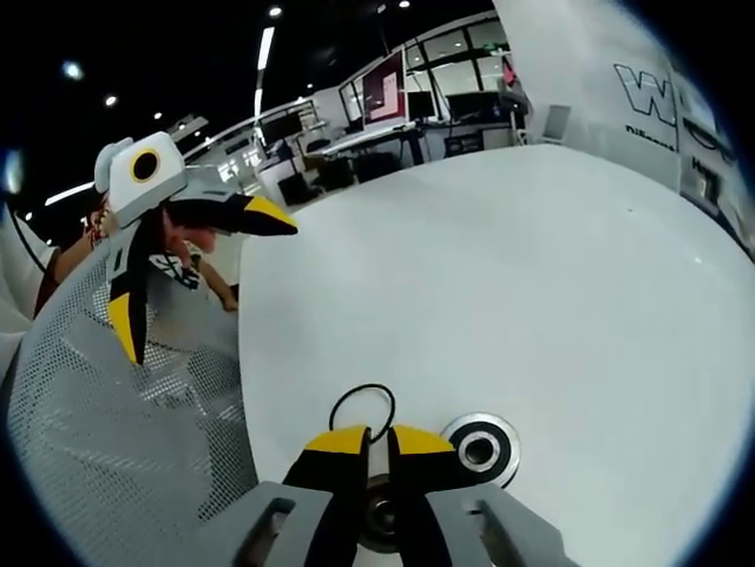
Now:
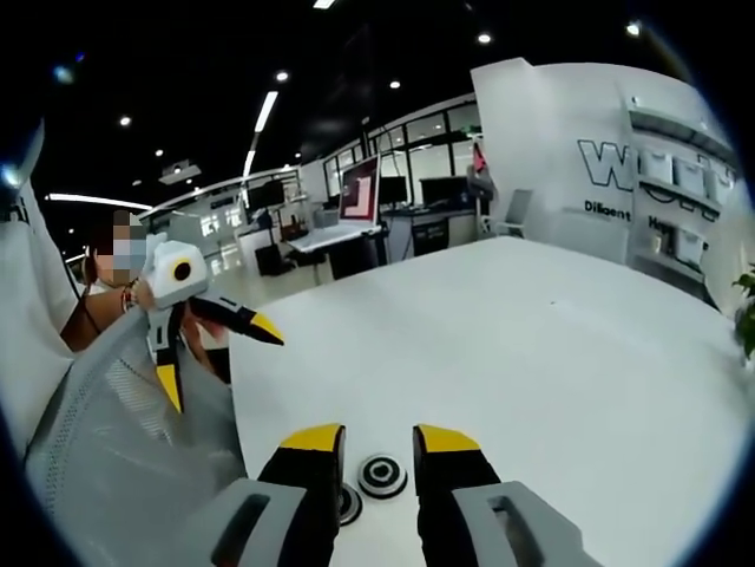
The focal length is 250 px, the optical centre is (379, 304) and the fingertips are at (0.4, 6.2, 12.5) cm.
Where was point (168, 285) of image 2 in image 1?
[128, 190]
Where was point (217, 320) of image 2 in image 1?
[204, 223]
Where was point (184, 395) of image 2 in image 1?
[150, 333]
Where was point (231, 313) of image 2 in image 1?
[219, 205]
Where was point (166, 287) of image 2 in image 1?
[127, 194]
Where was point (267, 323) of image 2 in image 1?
[269, 207]
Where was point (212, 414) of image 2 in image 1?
[210, 355]
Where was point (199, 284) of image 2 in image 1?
[173, 180]
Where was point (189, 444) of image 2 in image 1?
[175, 408]
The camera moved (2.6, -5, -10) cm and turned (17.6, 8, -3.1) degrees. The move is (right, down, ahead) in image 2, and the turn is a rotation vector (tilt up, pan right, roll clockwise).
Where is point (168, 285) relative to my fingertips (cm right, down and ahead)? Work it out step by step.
Same point in image 1: (128, 190)
Lens distortion: too large to triangulate
Depth ~ 19.7 cm
Right of the camera ~ -22.8 cm
Down from the camera ~ -2.0 cm
Offset = (right, down, depth) - fingertips = (-22.8, -2.0, 19.7) - (0.4, 6.2, 12.5) = (-23.2, -8.2, 7.2) cm
Between the fingers? no
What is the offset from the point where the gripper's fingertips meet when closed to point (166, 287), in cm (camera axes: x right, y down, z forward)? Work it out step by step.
Same point in image 1: (127, 194)
Lens distortion: too large to triangulate
Depth ~ 19.7 cm
Right of the camera ~ -23.0 cm
Down from the camera ~ -1.8 cm
Offset = (right, down, depth) - fingertips = (-23.0, -1.8, 19.7) - (0.4, 6.2, 12.5) = (-23.4, -8.0, 7.2) cm
Between the fingers? no
